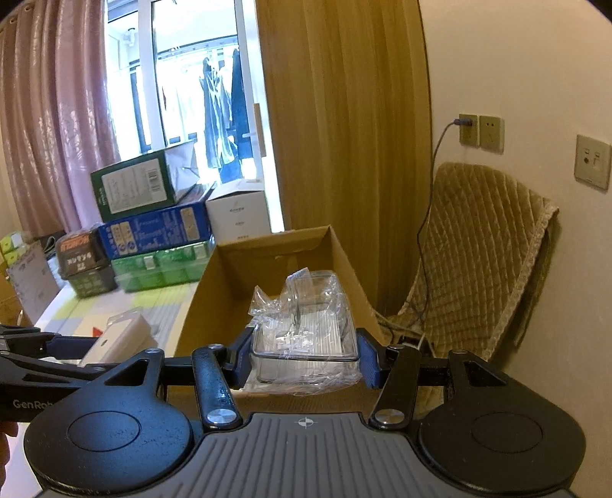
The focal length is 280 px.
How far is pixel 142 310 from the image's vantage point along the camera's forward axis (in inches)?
21.09

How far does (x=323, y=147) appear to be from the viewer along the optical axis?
2.302ft

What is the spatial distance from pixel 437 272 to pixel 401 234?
0.591 ft

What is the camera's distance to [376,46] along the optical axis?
1.901 feet

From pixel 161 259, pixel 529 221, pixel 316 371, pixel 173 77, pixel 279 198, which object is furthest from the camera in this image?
pixel 173 77

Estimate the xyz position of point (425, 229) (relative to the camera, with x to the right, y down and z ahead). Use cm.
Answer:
(35.5, -10.4, 77.0)

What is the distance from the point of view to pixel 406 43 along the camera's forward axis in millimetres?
579

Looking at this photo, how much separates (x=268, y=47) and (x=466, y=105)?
0.51 metres

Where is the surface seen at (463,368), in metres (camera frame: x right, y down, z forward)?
(0.049, 0.031, 0.072)

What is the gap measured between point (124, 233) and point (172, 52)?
174.2 centimetres

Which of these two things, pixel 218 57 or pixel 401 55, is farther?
pixel 218 57

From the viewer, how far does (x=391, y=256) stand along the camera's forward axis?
90.0 centimetres

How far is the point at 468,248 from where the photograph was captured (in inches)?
24.10

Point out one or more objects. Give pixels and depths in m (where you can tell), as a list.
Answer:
- night light [122, 337]
- quilted chair [474, 261]: 0.594 m

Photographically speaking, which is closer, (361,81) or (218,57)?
(361,81)

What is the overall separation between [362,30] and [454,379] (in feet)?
2.69

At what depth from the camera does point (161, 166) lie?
49.4 centimetres

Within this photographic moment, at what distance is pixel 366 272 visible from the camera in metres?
0.91
